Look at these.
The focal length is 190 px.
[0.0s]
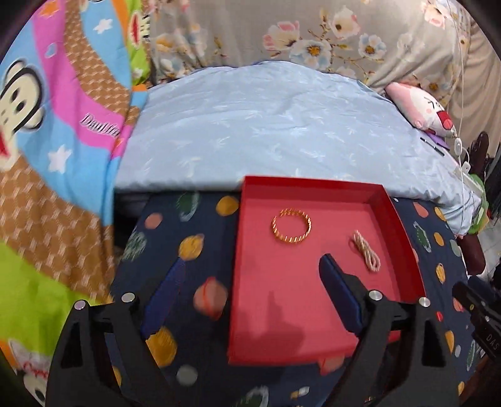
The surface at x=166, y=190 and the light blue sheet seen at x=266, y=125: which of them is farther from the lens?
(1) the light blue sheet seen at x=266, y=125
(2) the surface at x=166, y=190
1
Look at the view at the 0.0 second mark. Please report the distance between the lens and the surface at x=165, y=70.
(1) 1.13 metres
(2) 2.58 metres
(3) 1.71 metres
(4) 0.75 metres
4
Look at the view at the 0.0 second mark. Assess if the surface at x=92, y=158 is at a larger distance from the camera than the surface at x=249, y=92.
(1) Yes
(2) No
2
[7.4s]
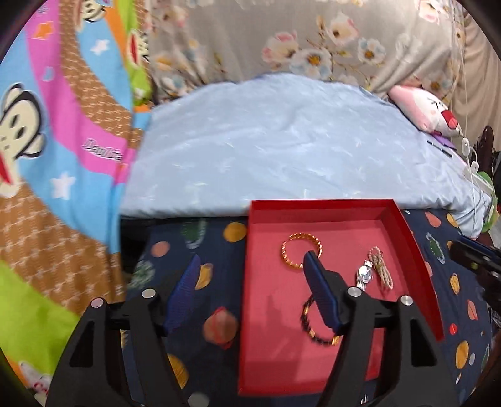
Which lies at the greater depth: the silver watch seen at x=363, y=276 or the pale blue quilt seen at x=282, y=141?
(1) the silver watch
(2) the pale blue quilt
2
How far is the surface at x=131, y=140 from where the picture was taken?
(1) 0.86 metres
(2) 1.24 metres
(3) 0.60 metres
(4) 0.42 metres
4
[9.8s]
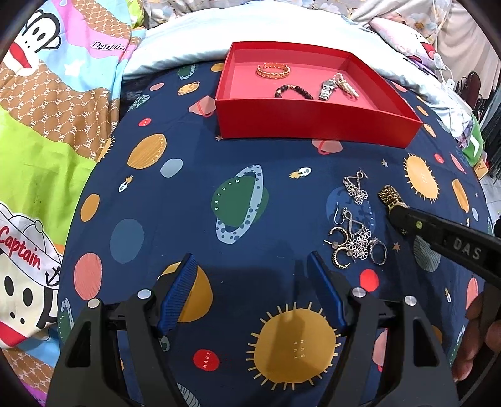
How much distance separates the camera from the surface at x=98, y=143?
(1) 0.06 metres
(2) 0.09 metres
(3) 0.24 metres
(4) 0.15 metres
3
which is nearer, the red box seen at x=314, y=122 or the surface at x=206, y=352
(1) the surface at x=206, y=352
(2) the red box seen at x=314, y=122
1
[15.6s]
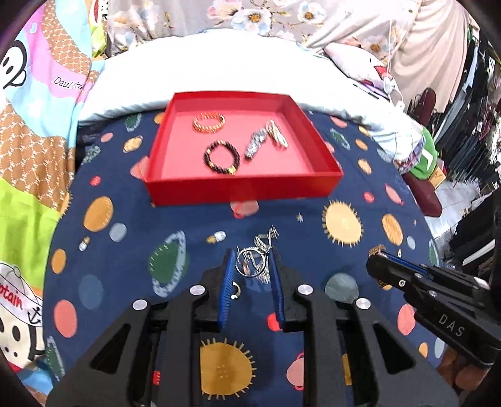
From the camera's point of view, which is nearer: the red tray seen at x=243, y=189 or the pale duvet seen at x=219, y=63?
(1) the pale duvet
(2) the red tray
2
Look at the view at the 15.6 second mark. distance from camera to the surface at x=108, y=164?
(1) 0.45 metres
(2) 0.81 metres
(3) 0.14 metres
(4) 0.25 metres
4
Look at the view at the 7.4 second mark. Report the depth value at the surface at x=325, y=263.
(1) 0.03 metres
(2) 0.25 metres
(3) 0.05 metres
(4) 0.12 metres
2
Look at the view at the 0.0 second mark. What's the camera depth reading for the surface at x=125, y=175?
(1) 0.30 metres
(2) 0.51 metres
1
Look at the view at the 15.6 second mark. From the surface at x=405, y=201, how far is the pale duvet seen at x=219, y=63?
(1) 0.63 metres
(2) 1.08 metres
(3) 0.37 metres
1
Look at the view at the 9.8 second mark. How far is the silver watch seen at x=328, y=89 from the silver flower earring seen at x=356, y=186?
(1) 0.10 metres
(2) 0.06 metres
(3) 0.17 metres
3
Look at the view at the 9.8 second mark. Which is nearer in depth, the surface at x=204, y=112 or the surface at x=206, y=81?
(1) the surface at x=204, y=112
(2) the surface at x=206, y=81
1
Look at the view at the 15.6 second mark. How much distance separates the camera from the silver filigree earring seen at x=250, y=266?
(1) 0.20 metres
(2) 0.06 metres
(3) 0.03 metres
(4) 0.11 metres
1
